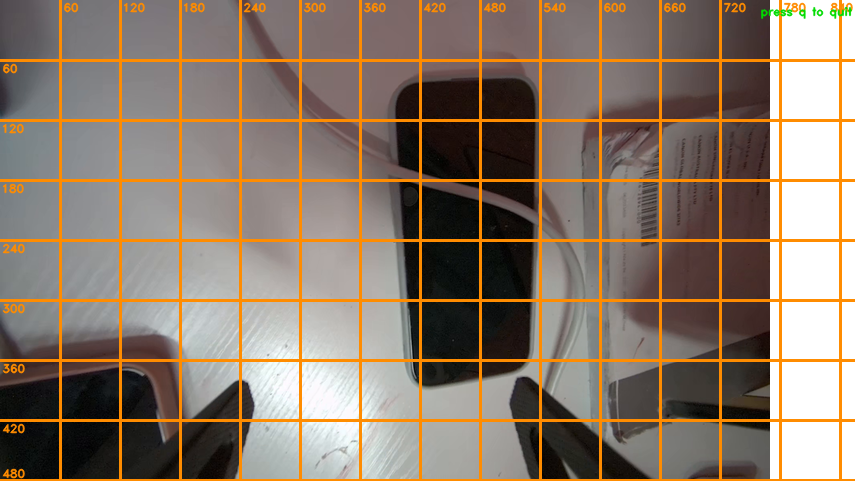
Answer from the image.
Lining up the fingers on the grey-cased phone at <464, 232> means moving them 42mm to the right and 28mm up.
